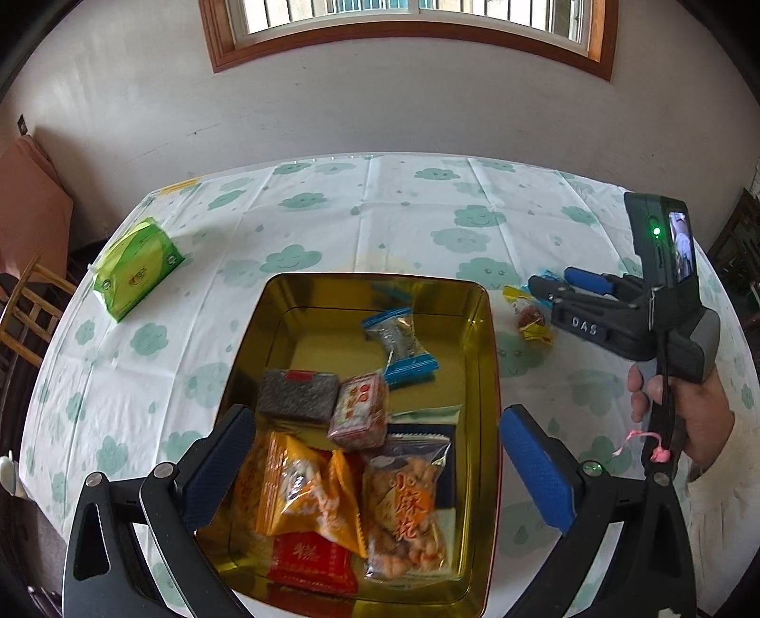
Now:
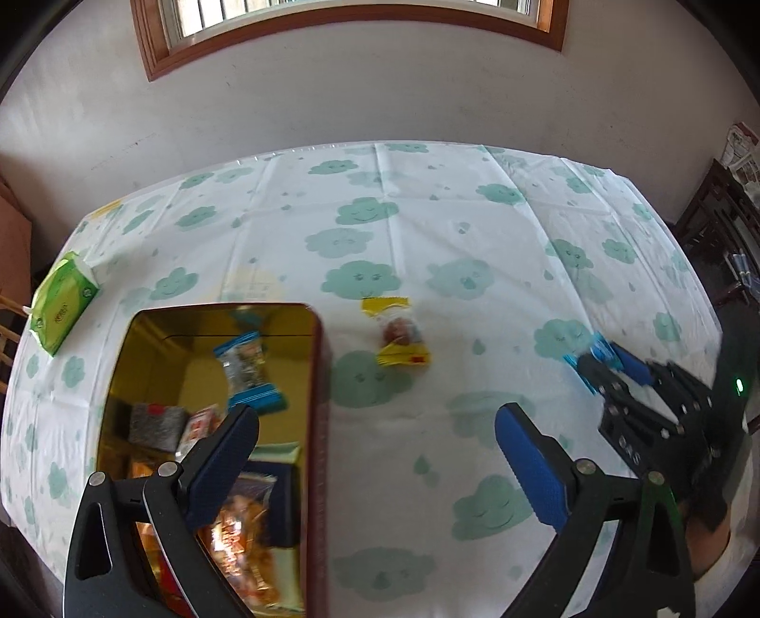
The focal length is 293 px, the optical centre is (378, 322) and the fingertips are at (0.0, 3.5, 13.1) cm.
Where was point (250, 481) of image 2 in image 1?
[422, 441]
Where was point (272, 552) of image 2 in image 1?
[439, 513]
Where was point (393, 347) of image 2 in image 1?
[534, 326]
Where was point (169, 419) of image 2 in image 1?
[320, 385]
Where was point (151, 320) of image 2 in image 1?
[288, 285]
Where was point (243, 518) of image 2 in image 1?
[423, 478]
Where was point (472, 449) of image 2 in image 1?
[586, 415]
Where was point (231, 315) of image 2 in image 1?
[378, 290]
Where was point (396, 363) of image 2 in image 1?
[538, 339]
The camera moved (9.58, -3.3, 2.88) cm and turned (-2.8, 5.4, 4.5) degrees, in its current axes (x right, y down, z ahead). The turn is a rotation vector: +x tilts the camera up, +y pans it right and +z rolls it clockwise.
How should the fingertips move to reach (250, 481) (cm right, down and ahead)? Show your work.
In image 1: (422, 441)
Lens distortion: too large to triangulate
Depth ≈ 14.8 cm
Right of the camera ≈ -7.8 cm
Down from the camera ≈ 9.7 cm
From the fingertips = (right, down, depth) - fingertips = (-7.8, 9.7, 14.8) - (0.0, 3.5, 13.1) = (-7.8, 6.2, 1.7) cm
If I closed now, would that point be between the fingertips? no
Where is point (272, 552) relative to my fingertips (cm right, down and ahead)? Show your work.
In image 1: (439, 513)
Lens distortion: too large to triangulate
Depth ≈ 12.9 cm
Right of the camera ≈ -6.5 cm
Down from the camera ≈ 14.0 cm
From the fingertips = (right, down, depth) - fingertips = (-6.5, 14.0, 12.9) - (0.0, 3.5, 13.1) = (-6.5, 10.5, -0.2) cm
If I closed now, would that point be between the fingertips? no
